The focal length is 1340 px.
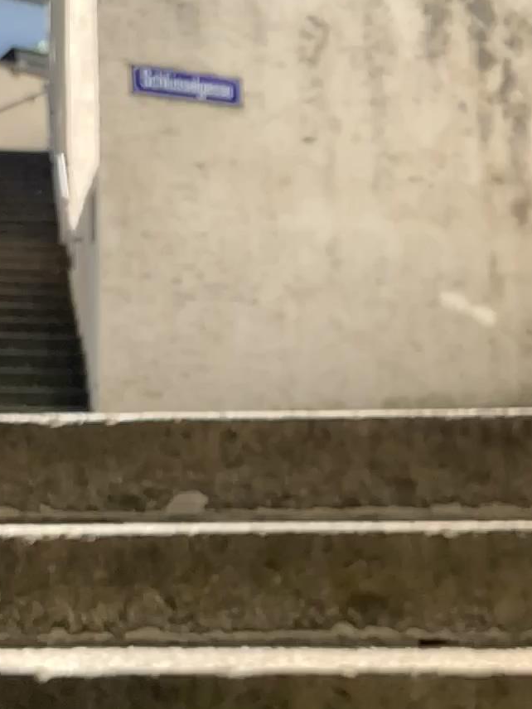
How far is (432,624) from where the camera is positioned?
6.63ft

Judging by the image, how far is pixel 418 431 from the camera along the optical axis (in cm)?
230

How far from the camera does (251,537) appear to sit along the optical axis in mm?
2051

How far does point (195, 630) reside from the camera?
2001 mm

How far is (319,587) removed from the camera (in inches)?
80.0

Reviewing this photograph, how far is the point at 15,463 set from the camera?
231 cm

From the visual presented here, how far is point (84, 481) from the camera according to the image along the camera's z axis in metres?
2.30
